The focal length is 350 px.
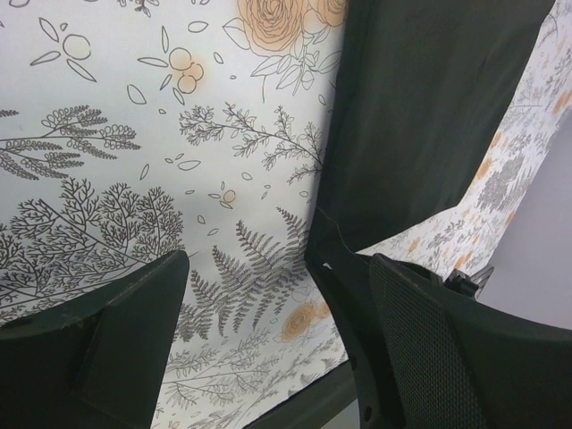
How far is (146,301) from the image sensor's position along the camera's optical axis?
0.111 m

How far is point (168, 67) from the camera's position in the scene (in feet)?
0.446

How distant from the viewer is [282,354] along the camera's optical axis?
0.311m

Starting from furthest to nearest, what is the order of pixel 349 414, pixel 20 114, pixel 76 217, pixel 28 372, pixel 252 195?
pixel 349 414 → pixel 252 195 → pixel 76 217 → pixel 20 114 → pixel 28 372

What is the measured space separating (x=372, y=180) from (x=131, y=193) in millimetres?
164

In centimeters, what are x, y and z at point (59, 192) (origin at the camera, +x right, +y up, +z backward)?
(-8.3, 0.9, -13.1)

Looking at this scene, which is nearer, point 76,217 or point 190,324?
point 76,217

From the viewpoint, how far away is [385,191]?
10.55 inches

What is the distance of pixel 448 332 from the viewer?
0.085 metres

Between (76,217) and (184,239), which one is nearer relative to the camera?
(76,217)

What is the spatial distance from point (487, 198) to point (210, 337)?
0.483 m

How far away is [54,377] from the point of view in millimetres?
69

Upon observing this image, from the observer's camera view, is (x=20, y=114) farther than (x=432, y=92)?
No

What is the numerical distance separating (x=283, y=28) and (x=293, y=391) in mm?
337

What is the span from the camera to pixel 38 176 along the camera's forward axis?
12.4cm

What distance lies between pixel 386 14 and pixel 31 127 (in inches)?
6.86

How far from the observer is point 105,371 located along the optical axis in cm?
8.8

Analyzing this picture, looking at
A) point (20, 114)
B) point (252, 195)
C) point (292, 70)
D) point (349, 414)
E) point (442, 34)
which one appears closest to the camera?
point (20, 114)

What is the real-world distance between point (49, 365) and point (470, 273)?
768 mm

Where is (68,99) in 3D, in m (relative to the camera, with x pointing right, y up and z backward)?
(-0.072, 0.040, -0.119)

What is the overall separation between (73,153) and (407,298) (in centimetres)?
12.7

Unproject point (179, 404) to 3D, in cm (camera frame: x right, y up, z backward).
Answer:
(-6.9, -13.0, -24.2)

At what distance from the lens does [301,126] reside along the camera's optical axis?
0.198 meters
